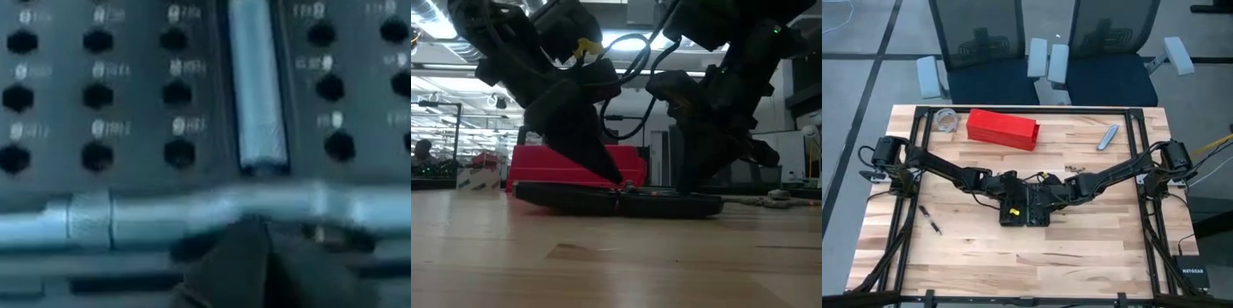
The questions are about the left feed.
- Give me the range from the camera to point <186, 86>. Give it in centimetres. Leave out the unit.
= 13.9
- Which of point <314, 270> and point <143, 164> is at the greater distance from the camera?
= point <143, 164>
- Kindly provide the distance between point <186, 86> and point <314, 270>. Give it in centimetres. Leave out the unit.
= 6.9
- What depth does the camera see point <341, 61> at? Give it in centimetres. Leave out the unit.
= 14.4
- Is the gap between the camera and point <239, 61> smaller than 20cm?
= yes
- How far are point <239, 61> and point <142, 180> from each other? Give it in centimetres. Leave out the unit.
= 3.7
